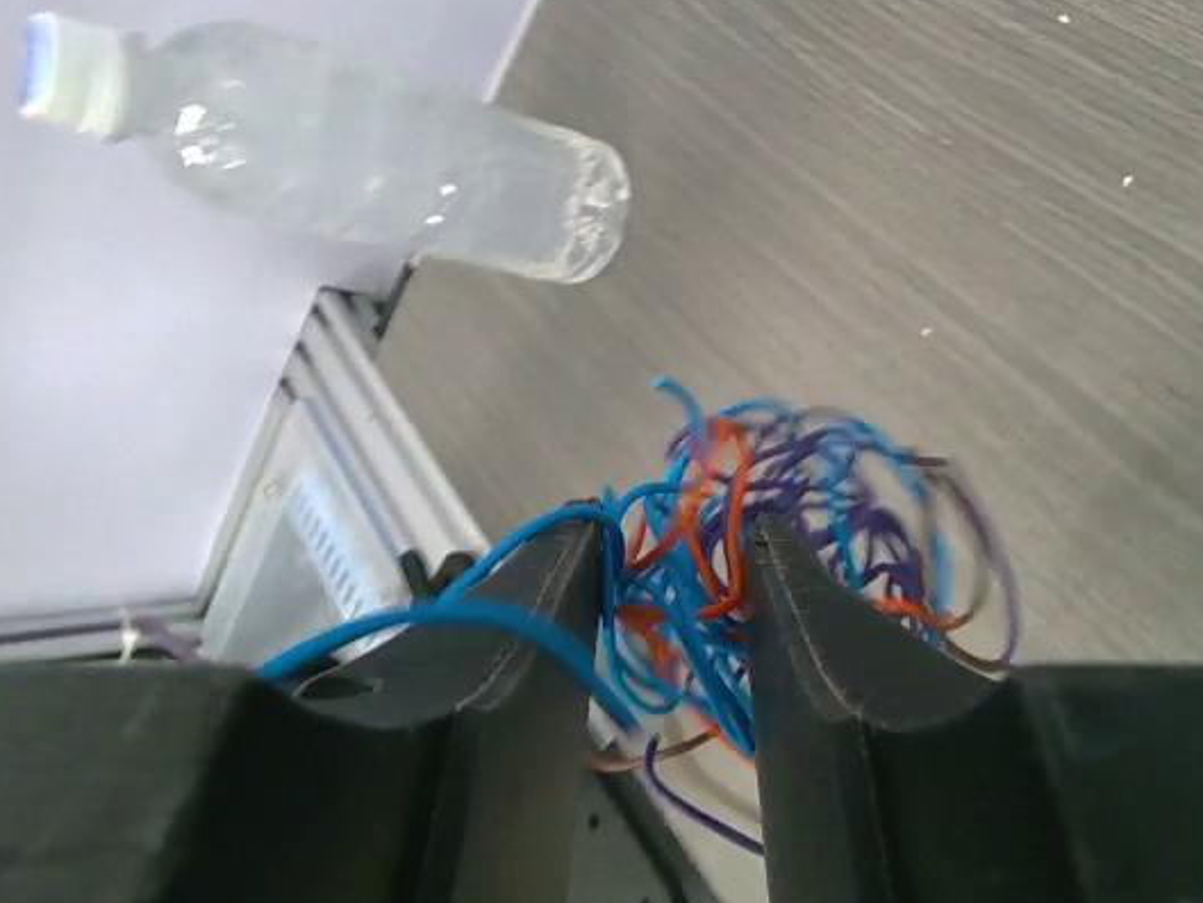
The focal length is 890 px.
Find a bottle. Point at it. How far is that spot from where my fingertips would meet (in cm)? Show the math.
Where the fingertips would meet: pixel (669, 530), depth ≈ 14.9 cm
Bottle: pixel (296, 137), depth ≈ 28.4 cm
Forward = object depth - fingertip depth = 28.4 - 14.9 = 13.5 cm
Right of the fingertips ≈ -12.2 cm
Down from the fingertips ≈ -10.9 cm
Distance = √(forward² + right² + down²) = √(13.5² + (-12.2)² + (-10.9)²) = 21.2 cm
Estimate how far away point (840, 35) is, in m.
0.318
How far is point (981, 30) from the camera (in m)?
0.284
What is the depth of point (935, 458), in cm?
28.9
